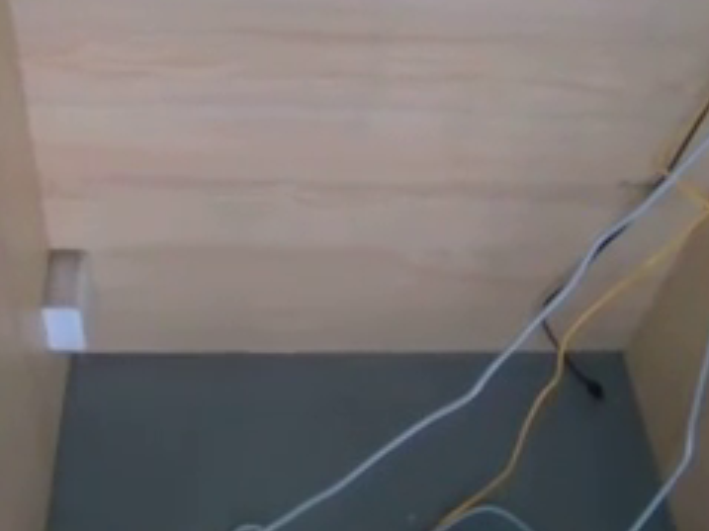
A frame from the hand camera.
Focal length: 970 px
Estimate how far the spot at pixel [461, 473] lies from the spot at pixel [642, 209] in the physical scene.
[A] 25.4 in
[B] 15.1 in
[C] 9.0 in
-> [B]
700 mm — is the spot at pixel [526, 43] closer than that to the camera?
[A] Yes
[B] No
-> [B]
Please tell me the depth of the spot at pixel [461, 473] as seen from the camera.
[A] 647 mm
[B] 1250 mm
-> [B]
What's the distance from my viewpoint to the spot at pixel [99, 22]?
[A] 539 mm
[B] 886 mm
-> [B]
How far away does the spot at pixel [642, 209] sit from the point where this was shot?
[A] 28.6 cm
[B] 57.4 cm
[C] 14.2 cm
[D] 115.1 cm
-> [D]
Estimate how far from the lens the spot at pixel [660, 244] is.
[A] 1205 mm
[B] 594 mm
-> [A]
